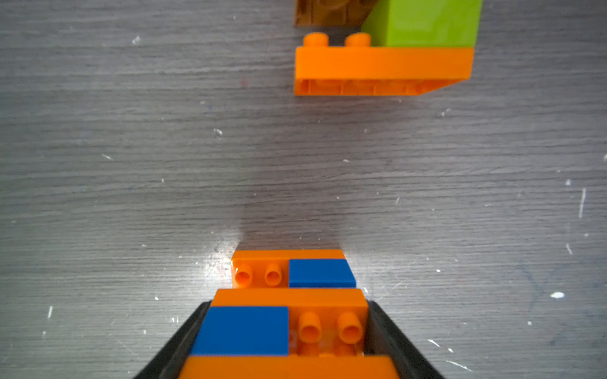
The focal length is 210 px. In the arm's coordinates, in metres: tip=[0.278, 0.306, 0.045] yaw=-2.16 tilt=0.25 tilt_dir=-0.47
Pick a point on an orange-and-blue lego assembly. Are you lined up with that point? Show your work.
Orange-and-blue lego assembly: at (294, 324)
Going straight down, the gripper lands at: (295, 311)
Offset right in the image: about -0.001 m
Offset up in the image: about 0.003 m
Image right, in the arm's axes = (cos(yaw), sin(yaw)) = (cos(-2.16), sin(-2.16)) = (-0.556, -0.831)
Image up, in the arm's axes = (-sin(yaw), cos(yaw)) = (0.831, -0.556)
Move = offset right * image right + offset up * image up = -0.001 * (-0.556, -0.831) + 0.003 * (0.831, -0.556) = (0.003, -0.001) m
Goal = tip + move = (0.278, 0.306) + (0.003, -0.001) = (0.281, 0.305) m
Distance to move = sqrt(0.003^2 + (-0.001)^2) = 0.003 m
Lined up (within 0.02 m)? 0.003 < 0.02, so yes
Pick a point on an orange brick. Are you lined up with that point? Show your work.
Orange brick: at (346, 363)
Going straight down, the gripper lands at: (295, 311)
Offset right in the image: about 0.016 m
Offset up in the image: about 0.011 m, ignoring height (the point only appears below the landing spot because of the viewpoint)
Image right, in the arm's axes = (cos(yaw), sin(yaw)) = (cos(-2.16), sin(-2.16)) = (-0.556, -0.831)
Image up, in the arm's axes = (-sin(yaw), cos(yaw)) = (0.831, -0.556)
Move = offset right * image right + offset up * image up = 0.016 * (-0.556, -0.831) + 0.011 * (0.831, -0.556) = (0.000, -0.019) m
Goal = tip + move = (0.278, 0.306) + (0.000, -0.019) = (0.278, 0.287) m
Distance to move = sqrt(0.000^2 + (-0.019)^2) = 0.019 m
Lined up (within 0.02 m)? 0.019 < 0.02, so yes
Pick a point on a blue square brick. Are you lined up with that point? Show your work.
Blue square brick: at (239, 330)
Going straight down, the gripper lands at: (295, 311)
Offset right in the image: about -0.019 m
Offset up in the image: about 0.007 m, ignoring height (the point only appears below the landing spot because of the viewpoint)
Image right, in the arm's axes = (cos(yaw), sin(yaw)) = (cos(-2.16), sin(-2.16)) = (-0.556, -0.831)
Image up, in the arm's axes = (-sin(yaw), cos(yaw)) = (0.831, -0.556)
Move = offset right * image right + offset up * image up = -0.019 * (-0.556, -0.831) + 0.007 * (0.831, -0.556) = (0.016, 0.012) m
Goal = tip + move = (0.278, 0.306) + (0.016, 0.012) = (0.294, 0.318) m
Distance to move = sqrt(0.016^2 + 0.012^2) = 0.02000 m
Lined up (within 0.02 m)? 0.02000 >= 0.02, so no
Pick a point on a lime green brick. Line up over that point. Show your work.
Lime green brick: at (401, 22)
Going straight down, the gripper lands at: (295, 311)
Offset right in the image: about 0.036 m
Offset up in the image: about 0.107 m
Image right, in the arm's axes = (cos(yaw), sin(yaw)) = (cos(-2.16), sin(-2.16)) = (-0.556, -0.831)
Image up, in the arm's axes = (-sin(yaw), cos(yaw)) = (0.831, -0.556)
Move = offset right * image right + offset up * image up = 0.036 * (-0.556, -0.831) + 0.107 * (0.831, -0.556) = (0.069, -0.089) m
Goal = tip + move = (0.278, 0.306) + (0.069, -0.089) = (0.347, 0.217) m
Distance to move = sqrt(0.069^2 + (-0.089)^2) = 0.113 m
Lined up to begin with (within 0.02 m)? 0.113 >= 0.02, so no
